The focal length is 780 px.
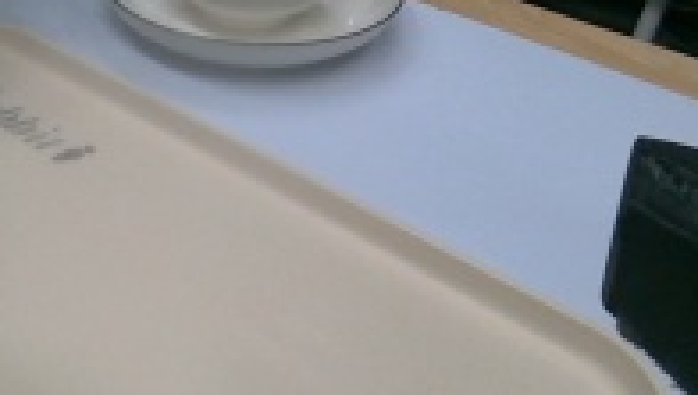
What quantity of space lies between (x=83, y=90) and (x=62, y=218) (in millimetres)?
96

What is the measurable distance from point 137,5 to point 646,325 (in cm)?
40.0

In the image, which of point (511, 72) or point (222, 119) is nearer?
point (222, 119)

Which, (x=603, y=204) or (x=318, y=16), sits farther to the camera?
(x=318, y=16)

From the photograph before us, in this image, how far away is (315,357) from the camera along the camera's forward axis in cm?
27.7

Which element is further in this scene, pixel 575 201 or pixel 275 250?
pixel 575 201

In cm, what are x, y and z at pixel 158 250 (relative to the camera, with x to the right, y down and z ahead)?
(-7.6, 2.1, 30.4)

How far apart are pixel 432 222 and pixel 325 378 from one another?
3.98 inches

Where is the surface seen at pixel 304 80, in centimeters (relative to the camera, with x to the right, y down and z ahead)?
(-2.5, -6.4, 42.3)

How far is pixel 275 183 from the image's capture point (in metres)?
0.341

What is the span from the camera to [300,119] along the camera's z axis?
0.392 metres

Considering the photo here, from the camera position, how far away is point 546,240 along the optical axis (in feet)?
1.149

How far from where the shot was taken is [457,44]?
478 mm

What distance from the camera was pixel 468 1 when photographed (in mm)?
577

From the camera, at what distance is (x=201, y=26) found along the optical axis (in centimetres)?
43.0

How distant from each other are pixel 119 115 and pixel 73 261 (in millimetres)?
100

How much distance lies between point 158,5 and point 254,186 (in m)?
0.168

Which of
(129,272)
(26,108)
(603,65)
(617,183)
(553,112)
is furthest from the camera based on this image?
(603,65)

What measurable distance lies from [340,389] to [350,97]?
7.37 inches

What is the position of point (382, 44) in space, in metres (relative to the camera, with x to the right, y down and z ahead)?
(0.019, -0.091, 0.466)

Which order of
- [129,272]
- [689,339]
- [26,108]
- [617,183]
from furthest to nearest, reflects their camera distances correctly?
[617,183] > [26,108] > [129,272] > [689,339]

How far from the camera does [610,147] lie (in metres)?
0.414

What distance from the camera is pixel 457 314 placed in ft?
0.997
